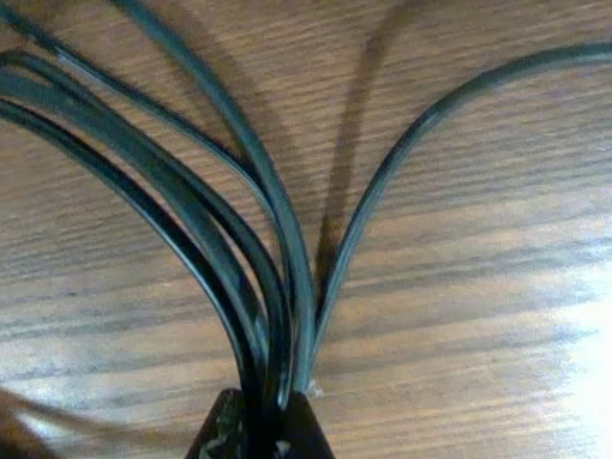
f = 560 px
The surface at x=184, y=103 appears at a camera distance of 121 millimeters.
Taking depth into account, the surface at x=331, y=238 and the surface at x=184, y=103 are 45 millimeters apart.
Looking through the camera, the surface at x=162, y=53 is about 119 millimeters away.
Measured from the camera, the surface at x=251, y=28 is 117 millimeters away.
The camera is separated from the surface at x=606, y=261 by 127 millimeters.
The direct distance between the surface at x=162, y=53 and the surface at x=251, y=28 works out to 20 millimeters.
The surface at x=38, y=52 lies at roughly 119 millimeters from the camera.
